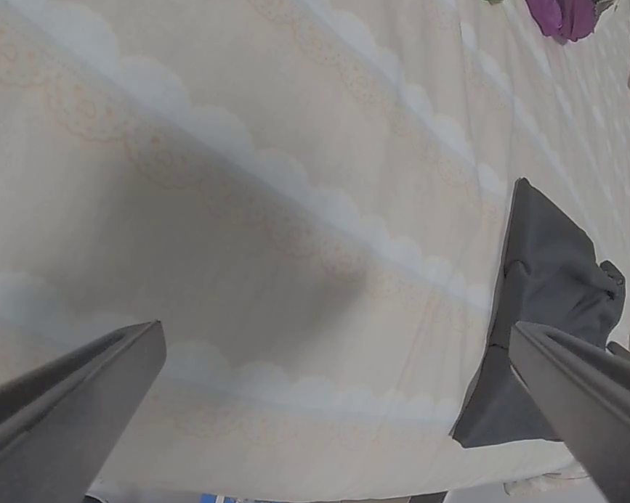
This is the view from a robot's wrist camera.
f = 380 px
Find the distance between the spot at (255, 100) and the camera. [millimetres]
The spot at (255, 100) sits about 133 mm away.

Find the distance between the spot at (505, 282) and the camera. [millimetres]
The spot at (505, 282) sits about 254 mm away.

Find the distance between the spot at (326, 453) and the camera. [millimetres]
The spot at (326, 453) sits about 182 mm away.

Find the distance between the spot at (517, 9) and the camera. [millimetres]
The spot at (517, 9) sits about 255 mm away.

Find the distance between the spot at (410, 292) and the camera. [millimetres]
The spot at (410, 292) sits about 202 mm away.

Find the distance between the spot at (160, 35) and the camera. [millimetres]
The spot at (160, 35) sits about 107 mm away.

